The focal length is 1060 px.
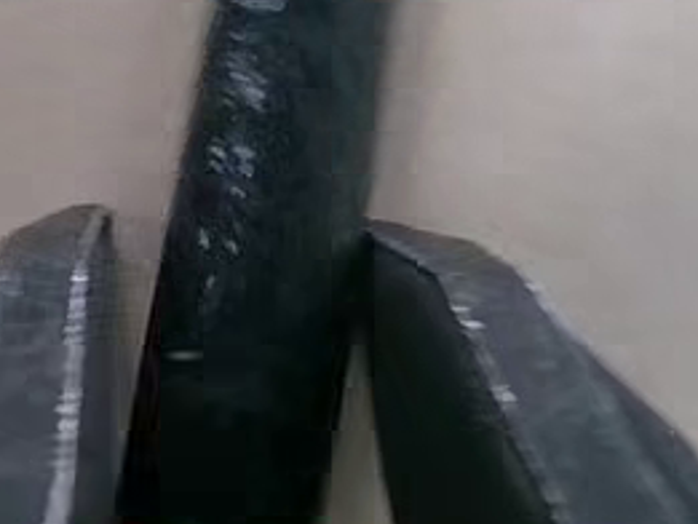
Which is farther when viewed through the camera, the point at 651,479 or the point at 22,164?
the point at 22,164

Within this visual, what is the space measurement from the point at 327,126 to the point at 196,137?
11mm

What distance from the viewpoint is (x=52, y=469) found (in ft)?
0.202

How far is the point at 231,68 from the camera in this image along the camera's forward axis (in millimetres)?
91

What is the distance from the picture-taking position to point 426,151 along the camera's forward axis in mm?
107

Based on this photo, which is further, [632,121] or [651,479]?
[632,121]

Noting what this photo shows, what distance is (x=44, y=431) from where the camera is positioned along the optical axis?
64 mm

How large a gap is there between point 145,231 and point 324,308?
0.023m

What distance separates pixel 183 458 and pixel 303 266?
0.019m

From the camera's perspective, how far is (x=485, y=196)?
4.20 inches

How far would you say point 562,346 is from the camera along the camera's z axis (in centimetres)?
7.8

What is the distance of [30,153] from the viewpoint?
10.2 centimetres

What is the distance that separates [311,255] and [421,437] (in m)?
0.018

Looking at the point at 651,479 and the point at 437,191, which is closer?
the point at 651,479

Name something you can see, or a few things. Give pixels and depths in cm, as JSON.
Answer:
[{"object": "red marker", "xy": [279, 76], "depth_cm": 9.1}]

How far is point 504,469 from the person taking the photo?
69mm

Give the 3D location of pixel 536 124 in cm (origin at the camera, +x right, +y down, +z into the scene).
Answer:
(1.8, -1.4, 10.8)

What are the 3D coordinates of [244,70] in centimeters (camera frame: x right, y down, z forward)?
(-0.9, -1.7, 9.1)
